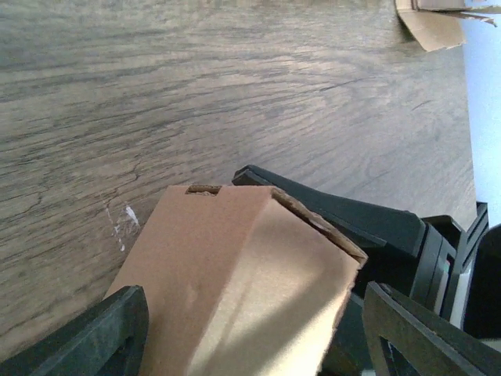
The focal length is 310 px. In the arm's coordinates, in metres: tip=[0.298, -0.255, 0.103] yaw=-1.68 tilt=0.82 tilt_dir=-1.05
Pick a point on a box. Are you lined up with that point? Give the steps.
Box: at (246, 276)
Where the gripper would land, going straight down: (255, 302)
Error right in the picture ≈ -0.006 m
Error up in the picture ≈ 0.009 m
Picture right, in the arm's axes = (cos(yaw), sin(yaw)) = (cos(-1.68), sin(-1.68)) = (-0.109, -0.994)
Picture up, in the arm's axes = (-sin(yaw), cos(yaw)) = (0.994, -0.109)
Move = error right × picture right + error up × picture up = -0.006 × (-0.109, -0.994) + 0.009 × (0.994, -0.109) = (0.010, 0.005) m
Goal = tip + move = (0.298, -0.255) + (0.010, 0.005) = (0.308, -0.250) m
Distance to move = √(0.010² + 0.005²) = 0.011 m
Lined up (within 0.02 m)? 0.011 < 0.02, so yes
